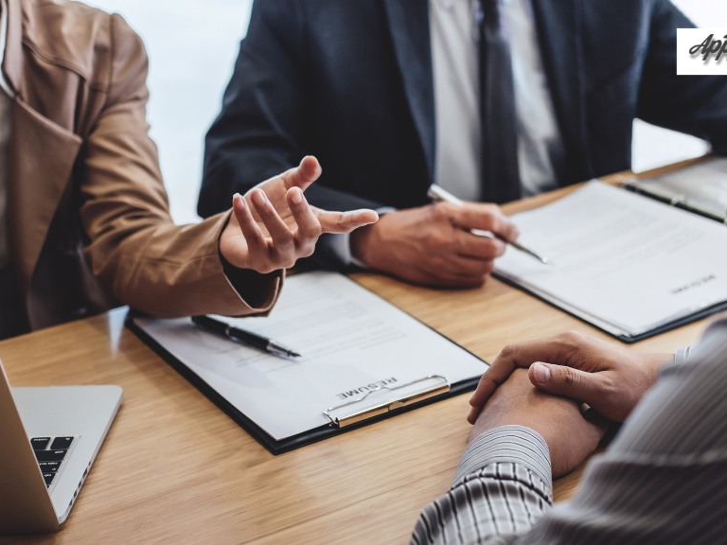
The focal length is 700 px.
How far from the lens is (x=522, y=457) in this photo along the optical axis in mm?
612

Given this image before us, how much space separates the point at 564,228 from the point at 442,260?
0.98ft

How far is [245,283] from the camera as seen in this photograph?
96cm

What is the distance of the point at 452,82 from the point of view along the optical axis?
1.56 meters

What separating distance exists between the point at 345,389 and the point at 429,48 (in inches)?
36.1

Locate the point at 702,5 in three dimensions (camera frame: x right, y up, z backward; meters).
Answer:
(1.23, 0.97, -2.49)

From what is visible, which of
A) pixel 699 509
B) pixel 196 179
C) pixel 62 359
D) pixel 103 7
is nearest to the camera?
pixel 699 509

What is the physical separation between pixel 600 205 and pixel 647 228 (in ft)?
0.39

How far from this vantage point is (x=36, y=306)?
4.10 feet

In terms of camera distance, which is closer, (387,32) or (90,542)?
(90,542)

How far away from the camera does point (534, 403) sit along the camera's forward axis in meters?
0.70

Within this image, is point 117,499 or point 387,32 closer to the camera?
point 117,499

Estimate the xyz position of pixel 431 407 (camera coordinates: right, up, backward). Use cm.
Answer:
(8, -15, -79)

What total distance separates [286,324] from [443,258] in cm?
26

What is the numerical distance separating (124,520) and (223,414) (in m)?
0.17

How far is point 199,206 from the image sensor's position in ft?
4.59

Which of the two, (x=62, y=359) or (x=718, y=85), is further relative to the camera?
(x=718, y=85)

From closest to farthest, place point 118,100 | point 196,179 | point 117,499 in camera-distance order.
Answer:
point 117,499, point 118,100, point 196,179

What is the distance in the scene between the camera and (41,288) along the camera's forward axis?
1264mm

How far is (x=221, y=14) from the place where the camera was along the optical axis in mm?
2562

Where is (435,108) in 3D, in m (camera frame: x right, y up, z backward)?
(0.16, 0.37, -1.55)

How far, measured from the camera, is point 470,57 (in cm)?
155

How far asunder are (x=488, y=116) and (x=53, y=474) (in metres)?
1.12
